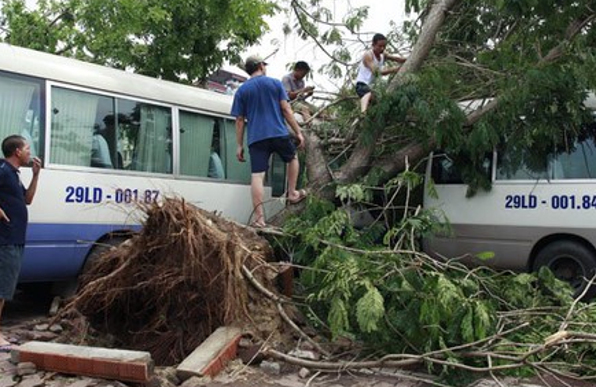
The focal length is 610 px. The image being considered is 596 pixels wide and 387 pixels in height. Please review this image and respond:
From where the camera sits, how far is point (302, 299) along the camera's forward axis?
196 inches

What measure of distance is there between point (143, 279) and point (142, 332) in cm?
43

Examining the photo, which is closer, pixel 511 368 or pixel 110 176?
pixel 511 368

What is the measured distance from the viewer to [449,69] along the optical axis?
270 inches

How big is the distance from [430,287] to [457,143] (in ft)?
8.46

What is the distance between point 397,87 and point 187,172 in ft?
7.90

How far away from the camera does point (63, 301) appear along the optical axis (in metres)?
5.66

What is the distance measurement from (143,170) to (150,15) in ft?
12.5

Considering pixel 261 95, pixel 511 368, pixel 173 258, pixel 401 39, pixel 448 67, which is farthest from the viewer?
pixel 401 39

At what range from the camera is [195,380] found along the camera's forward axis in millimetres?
3945

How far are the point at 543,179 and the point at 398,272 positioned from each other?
2814mm

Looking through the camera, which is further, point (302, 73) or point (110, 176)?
point (302, 73)

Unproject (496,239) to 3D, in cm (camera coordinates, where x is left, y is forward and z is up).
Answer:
(-219, 665, -51)

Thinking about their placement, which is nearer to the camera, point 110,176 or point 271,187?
point 110,176

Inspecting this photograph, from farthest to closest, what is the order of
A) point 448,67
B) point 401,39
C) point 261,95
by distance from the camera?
point 401,39 > point 448,67 > point 261,95

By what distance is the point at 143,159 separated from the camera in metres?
6.18

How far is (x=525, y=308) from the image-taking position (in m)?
4.57

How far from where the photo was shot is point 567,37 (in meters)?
6.59

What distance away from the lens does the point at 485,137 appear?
6059 mm

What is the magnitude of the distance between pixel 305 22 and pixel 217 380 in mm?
5909

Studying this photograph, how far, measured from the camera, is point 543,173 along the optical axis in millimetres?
6368

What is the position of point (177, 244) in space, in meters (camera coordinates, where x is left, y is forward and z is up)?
(0.89, 4.67, -0.38)

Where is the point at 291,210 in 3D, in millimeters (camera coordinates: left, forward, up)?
(58, 6240, -171)
